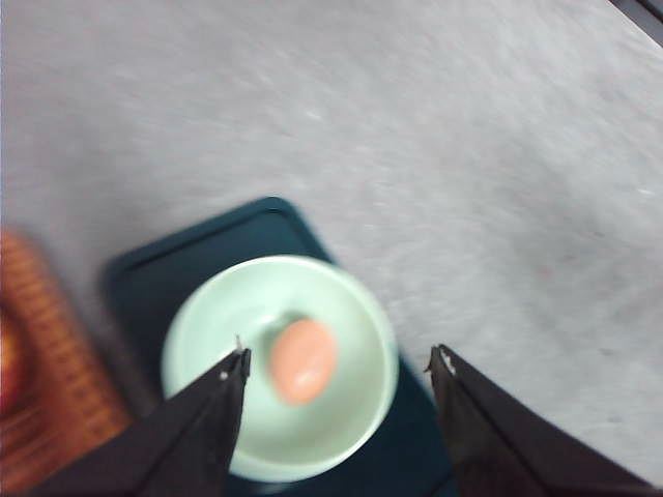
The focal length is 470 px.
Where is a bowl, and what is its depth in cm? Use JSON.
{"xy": [288, 442], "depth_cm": 29.3}
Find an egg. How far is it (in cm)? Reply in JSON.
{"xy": [303, 357], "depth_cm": 33.2}
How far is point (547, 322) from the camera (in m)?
0.42
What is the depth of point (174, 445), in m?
0.08
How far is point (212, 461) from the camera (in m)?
0.10
